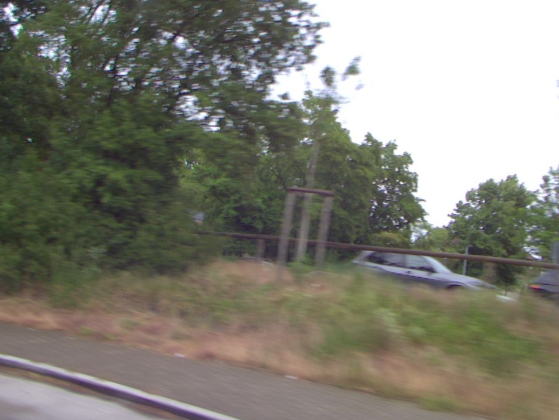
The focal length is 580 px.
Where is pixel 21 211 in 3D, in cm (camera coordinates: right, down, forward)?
(-521, 3, 1152)

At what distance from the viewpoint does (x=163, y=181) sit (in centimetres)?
1231

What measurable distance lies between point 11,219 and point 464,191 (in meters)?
52.4

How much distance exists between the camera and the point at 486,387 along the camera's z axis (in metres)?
7.33

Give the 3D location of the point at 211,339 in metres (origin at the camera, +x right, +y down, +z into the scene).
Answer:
(-1.06, 1.96, 8.93)

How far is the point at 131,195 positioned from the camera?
11.7 metres

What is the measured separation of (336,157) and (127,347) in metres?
26.2

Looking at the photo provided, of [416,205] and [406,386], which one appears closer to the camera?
[406,386]

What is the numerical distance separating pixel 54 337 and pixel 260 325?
3210mm

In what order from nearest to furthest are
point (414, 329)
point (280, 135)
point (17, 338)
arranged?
1. point (17, 338)
2. point (414, 329)
3. point (280, 135)

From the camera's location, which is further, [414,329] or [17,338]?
[414,329]

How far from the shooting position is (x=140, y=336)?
8.68 meters

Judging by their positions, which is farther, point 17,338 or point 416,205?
point 416,205

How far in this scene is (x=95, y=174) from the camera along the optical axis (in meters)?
11.6

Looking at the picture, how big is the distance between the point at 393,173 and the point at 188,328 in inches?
1354

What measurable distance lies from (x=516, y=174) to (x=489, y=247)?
905 centimetres

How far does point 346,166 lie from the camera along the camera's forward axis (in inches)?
1345

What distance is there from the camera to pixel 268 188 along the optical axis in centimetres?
3548

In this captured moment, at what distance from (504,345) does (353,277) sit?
308cm

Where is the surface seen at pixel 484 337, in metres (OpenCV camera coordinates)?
(3.14, 1.88, 8.83)

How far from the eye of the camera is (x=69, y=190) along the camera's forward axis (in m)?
11.5

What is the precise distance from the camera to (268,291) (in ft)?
35.2

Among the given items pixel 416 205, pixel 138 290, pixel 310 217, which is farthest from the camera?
pixel 416 205
